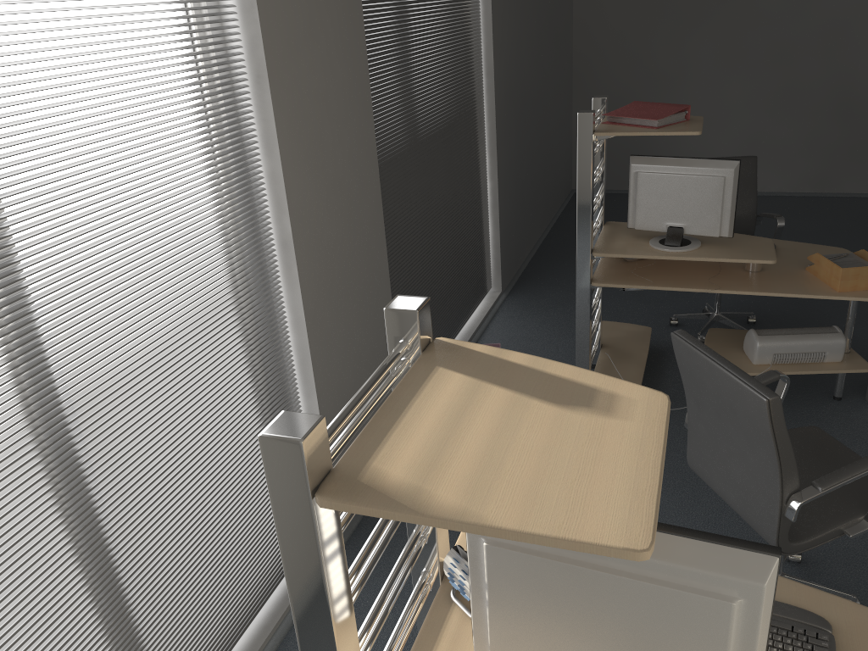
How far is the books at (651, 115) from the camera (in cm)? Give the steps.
Endpoints: (605, 113), (690, 118)
Actual size ≈ 40.8 cm
Size in the image = √((690 − 605)² + (118 − 113)²) = 85 px
Focal length ≈ 750 px
Distance = focal length × actual size / size in the image = 750 × 40.8 / 85 = 360.0 cm
